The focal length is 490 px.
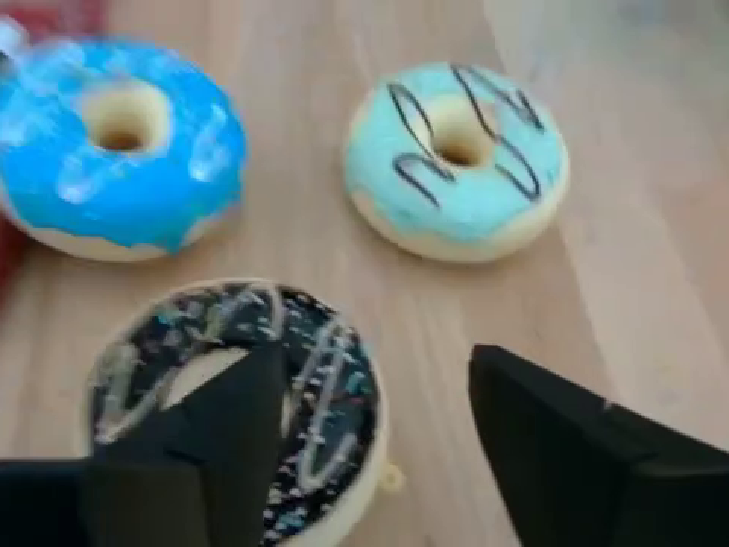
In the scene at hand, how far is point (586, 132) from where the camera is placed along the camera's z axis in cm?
22.7

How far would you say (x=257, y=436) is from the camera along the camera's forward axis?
80 mm

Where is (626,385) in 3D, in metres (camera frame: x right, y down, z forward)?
(0.089, 0.038, 0.173)

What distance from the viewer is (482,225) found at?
0.164m

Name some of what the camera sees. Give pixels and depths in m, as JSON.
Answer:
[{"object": "chocolate donut", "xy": [334, 398], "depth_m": 0.128}]

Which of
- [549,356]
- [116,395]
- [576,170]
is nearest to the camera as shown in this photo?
[116,395]

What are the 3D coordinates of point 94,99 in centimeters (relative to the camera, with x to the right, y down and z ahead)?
(-8.6, -5.5, 15.0)

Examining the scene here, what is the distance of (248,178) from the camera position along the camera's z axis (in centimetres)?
18.8

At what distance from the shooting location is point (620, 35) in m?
0.264

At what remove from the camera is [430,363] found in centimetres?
16.6

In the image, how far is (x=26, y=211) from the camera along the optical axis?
0.134 m

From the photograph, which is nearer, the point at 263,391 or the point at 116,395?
the point at 263,391

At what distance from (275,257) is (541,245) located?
0.334ft

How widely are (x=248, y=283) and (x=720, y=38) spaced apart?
28.8cm

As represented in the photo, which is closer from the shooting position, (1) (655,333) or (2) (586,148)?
(1) (655,333)

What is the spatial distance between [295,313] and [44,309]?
87mm

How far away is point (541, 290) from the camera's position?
0.185 metres

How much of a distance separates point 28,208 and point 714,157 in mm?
274
